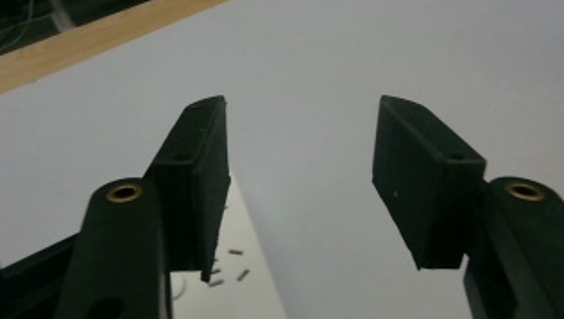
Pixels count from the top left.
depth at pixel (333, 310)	22.5 cm
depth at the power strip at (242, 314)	19.4 cm
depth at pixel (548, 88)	34.9 cm
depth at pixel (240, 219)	22.7 cm
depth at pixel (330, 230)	25.7 cm
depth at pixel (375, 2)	45.3 cm
